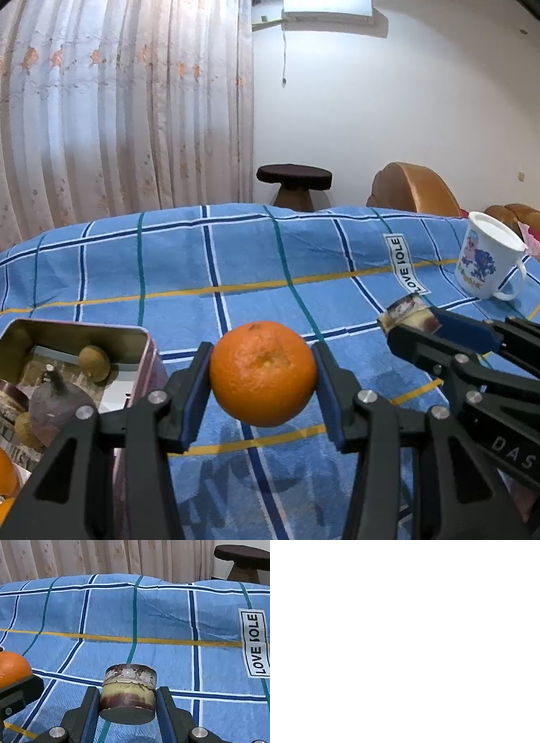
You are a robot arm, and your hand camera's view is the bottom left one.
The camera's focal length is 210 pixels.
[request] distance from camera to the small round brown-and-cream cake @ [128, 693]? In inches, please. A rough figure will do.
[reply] The z-distance from the camera to the small round brown-and-cream cake @ [128, 693] is 4 inches.
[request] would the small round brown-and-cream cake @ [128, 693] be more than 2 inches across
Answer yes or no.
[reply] No.
